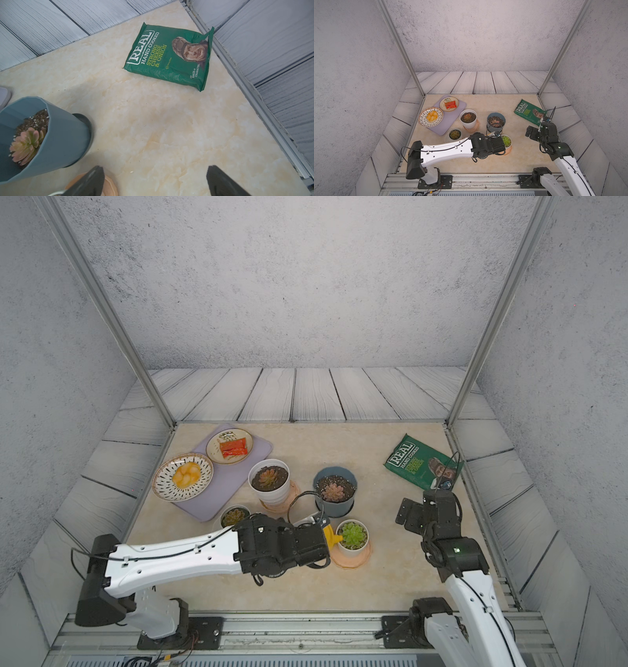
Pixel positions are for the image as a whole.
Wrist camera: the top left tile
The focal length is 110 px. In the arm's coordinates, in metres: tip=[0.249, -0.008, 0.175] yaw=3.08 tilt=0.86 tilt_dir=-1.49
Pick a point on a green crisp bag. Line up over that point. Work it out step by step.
Green crisp bag: pixel (168, 56)
Going straight down, the gripper lands at: (168, 155)
Offset right in the picture ≈ 0.009 m
Offset up in the picture ≈ 0.245 m
Picture right, in the arm's axes = (cos(yaw), sin(yaw)) = (cos(3.08), sin(3.08)) = (-0.998, 0.062)
Picture up, in the arm's axes = (-sin(yaw), cos(yaw)) = (-0.062, -0.998)
Move = offset right · picture right + offset up · picture up = 0.009 · (-0.998, 0.062) + 0.245 · (-0.062, -0.998) = (-0.024, -0.244) m
New position = tip + move = (0.249, -0.008) + (-0.024, -0.244) = (0.225, -0.252) m
Length of the move = √((-0.024)² + (-0.244)²) = 0.245 m
Lined up already (within 0.02 m)? 0.245 ≥ 0.02, so no
